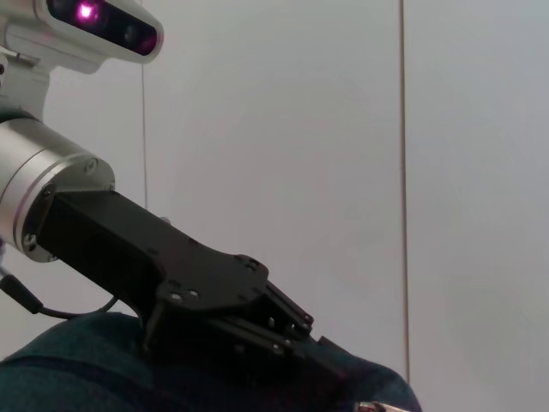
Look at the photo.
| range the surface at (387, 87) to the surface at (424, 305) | 20.3 cm |
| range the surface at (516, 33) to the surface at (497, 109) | 6.0 cm |
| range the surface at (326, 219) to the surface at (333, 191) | 2.9 cm |
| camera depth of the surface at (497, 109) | 43.0 cm |
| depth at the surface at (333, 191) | 52.3 cm |
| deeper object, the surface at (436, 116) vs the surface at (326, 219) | The surface at (326, 219) |
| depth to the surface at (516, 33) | 41.8 cm |
